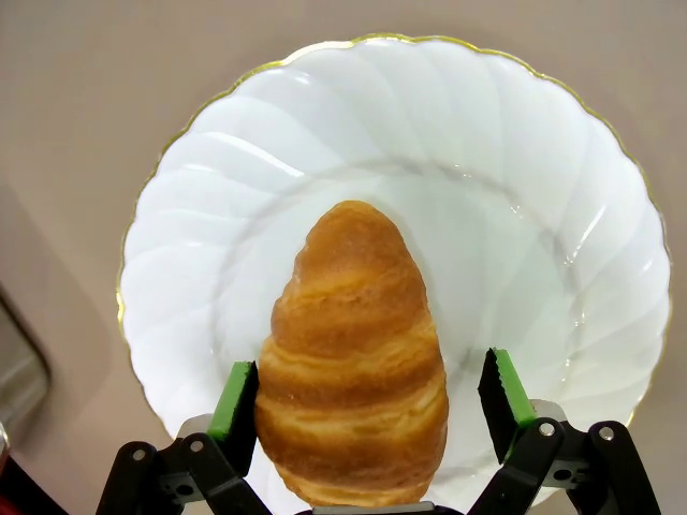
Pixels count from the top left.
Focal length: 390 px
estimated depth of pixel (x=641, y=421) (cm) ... 15.0
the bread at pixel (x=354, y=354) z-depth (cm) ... 10.9
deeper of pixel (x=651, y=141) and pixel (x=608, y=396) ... pixel (x=608, y=396)
